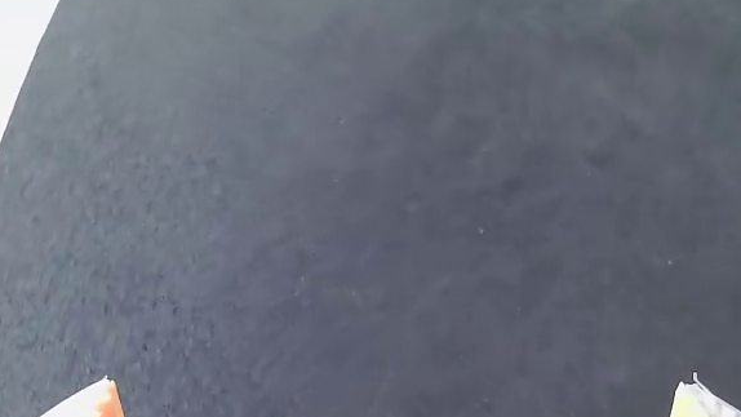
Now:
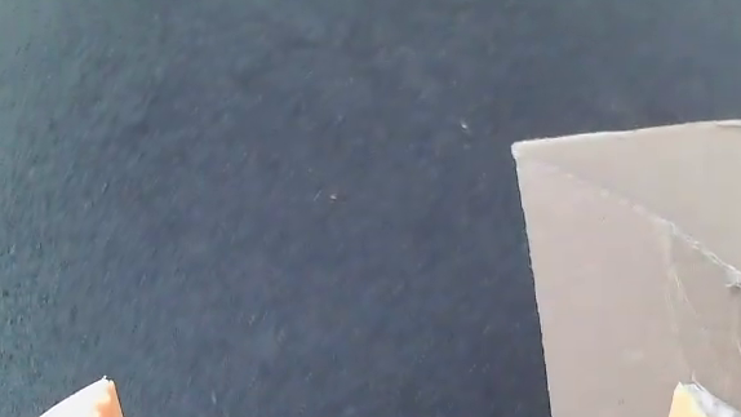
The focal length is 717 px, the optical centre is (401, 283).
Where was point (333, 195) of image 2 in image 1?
[669, 262]
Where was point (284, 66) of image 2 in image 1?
[626, 153]
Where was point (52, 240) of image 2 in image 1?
[431, 268]
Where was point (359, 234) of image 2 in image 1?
[688, 295]
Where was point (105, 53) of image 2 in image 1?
[468, 116]
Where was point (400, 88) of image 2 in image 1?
[714, 182]
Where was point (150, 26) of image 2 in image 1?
[507, 100]
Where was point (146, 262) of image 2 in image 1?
[520, 297]
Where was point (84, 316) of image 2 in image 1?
[462, 335]
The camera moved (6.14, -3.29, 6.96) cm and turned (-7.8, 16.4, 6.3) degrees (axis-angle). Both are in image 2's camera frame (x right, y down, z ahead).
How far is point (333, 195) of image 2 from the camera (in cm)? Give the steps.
In image 1: (669, 262)
Lens distortion: too large to triangulate
Depth ~ 30.3 cm
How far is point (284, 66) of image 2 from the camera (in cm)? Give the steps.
In image 1: (626, 153)
Lens distortion: too large to triangulate
Depth ~ 32.5 cm
